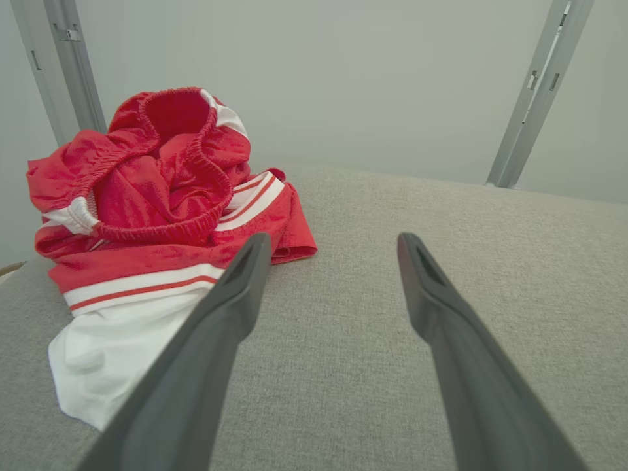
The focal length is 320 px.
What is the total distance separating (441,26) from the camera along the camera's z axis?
23.94 inches

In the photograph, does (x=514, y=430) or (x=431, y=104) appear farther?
(x=431, y=104)

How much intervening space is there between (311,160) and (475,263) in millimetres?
573

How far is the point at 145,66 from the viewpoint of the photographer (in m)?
0.711

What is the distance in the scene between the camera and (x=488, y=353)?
0.213ft

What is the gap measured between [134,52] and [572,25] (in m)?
0.916

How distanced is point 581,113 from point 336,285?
2.506 ft

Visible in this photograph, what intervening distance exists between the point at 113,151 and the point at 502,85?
73.4 cm

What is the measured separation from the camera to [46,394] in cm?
19.1

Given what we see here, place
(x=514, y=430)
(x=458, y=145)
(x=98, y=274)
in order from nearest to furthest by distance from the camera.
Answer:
(x=514, y=430) → (x=98, y=274) → (x=458, y=145)

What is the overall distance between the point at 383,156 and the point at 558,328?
1.958 ft

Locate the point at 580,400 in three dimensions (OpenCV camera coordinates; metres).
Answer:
(0.171, 0.106, 0.196)

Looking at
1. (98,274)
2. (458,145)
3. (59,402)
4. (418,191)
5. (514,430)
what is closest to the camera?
(514,430)

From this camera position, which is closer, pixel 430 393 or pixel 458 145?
pixel 430 393

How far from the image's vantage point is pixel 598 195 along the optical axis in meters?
0.756

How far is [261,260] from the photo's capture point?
0.094 m

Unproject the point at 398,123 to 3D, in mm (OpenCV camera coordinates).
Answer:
(194, -259, 723)

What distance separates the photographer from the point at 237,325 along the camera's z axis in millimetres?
80

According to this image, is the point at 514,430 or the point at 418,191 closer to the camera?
the point at 514,430

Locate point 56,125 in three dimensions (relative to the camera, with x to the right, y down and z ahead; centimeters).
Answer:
(-56.4, -24.2, 68.8)

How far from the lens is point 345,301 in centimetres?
25.2

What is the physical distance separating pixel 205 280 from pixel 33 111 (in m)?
0.703

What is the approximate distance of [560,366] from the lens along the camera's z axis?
0.214 meters
